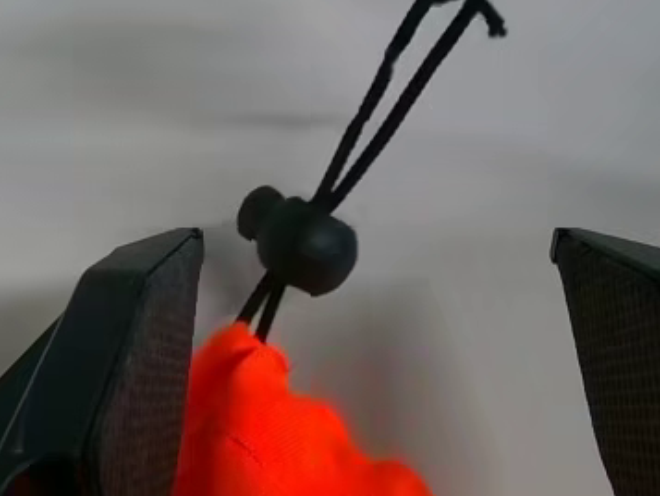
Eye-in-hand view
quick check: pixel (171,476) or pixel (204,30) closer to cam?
Pixel (171,476)
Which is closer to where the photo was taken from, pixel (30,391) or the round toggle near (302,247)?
Pixel (30,391)
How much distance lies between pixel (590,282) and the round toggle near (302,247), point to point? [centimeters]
3.7 cm
